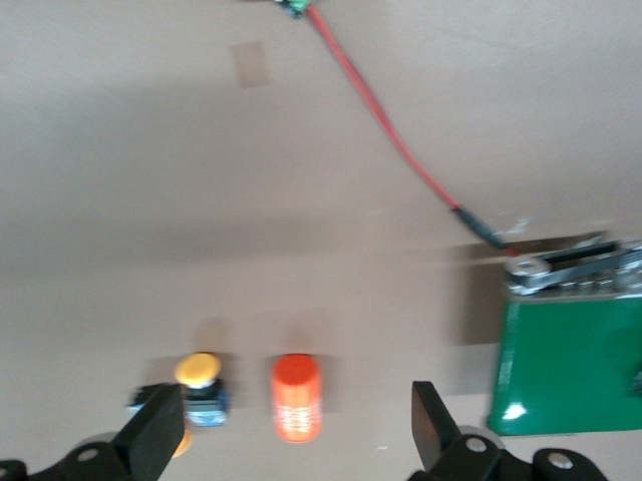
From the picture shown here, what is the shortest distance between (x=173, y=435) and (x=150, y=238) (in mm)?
239

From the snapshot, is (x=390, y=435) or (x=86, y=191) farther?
(x=390, y=435)

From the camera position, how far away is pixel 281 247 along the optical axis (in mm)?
349

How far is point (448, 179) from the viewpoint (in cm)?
32.2

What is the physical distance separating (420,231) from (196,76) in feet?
0.722

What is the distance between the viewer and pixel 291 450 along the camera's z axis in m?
0.471

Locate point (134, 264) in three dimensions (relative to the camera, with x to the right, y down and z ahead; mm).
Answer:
(-174, 18, 356)

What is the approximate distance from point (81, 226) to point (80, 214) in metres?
0.011

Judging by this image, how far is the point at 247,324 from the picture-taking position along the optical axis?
38.8 cm

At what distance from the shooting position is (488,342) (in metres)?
0.397

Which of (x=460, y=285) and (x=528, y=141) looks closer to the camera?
(x=528, y=141)

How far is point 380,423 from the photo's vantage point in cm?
45.0

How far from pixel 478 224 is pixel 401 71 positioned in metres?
0.144

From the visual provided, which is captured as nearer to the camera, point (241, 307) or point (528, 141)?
point (528, 141)

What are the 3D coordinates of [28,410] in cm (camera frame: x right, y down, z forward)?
(-33.5, 18.8, 43.7)

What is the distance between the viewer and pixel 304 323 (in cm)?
38.7

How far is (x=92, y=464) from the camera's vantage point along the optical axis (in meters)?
0.099

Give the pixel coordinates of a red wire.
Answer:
[374, 105]
